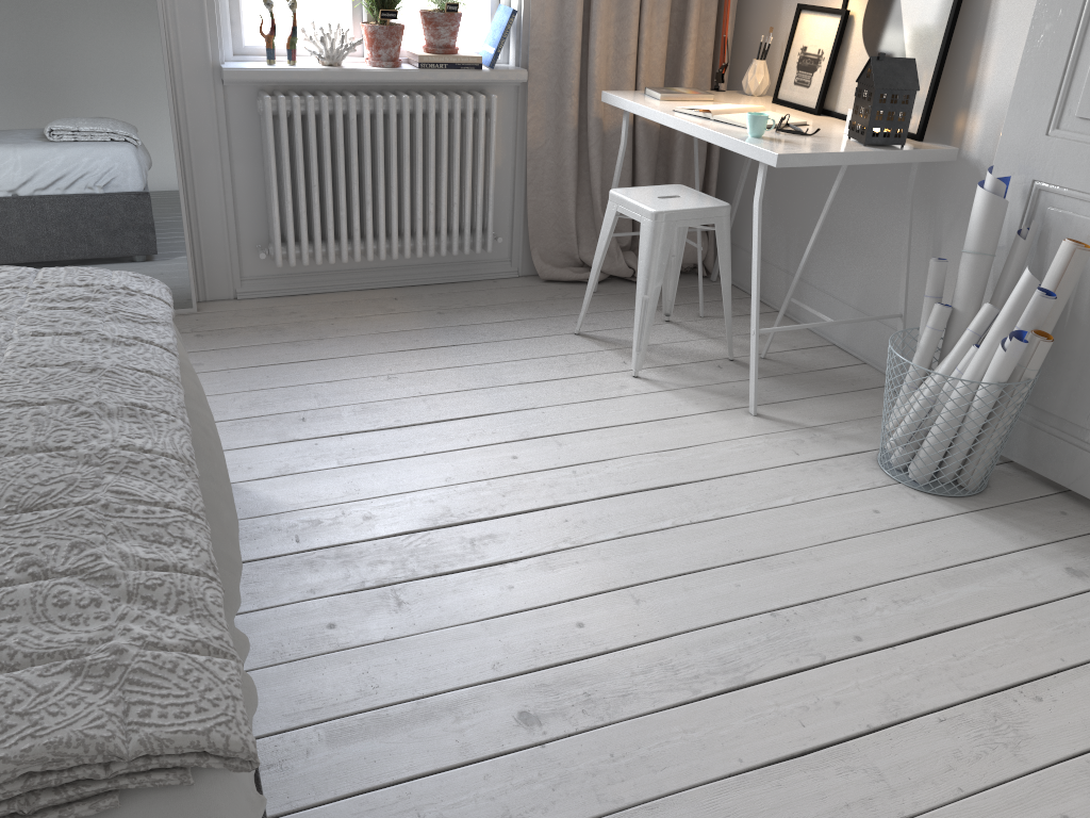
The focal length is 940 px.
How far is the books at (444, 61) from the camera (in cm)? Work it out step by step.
Edge pixels: (406, 60), (481, 62)
Physical span ≈ 27.5 cm
Apparent span = sqrt((481 - 406)^2 + (62 - 60)^2) = 75 px
Distance = focal length * physical span / apparent span = 940 * 27.5 / 75 = 344.7 cm
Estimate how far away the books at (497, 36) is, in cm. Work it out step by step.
Edge pixels: (509, 6), (484, 68)
Physical span ≈ 24.6 cm
Apparent span = sqrt((509 - 484)^2 + (68 - 6)^2) = 67 px
Distance = focal length * physical span / apparent span = 940 * 24.6 / 67 = 345.1 cm
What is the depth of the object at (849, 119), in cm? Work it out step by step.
Edge pixels: (843, 129), (879, 129)
Physical span ≈ 11.1 cm
Apparent span = 879 - 843 = 36 px
Distance = focal length * physical span / apparent span = 940 * 11.1 / 36 = 289.8 cm
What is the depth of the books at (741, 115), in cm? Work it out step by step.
Edge pixels: (674, 109), (810, 123)
Physical span ≈ 43.7 cm
Apparent span = sqrt((810 - 674)^2 + (123 - 109)^2) = 137 px
Distance = focal length * physical span / apparent span = 940 * 43.7 / 137 = 299.8 cm
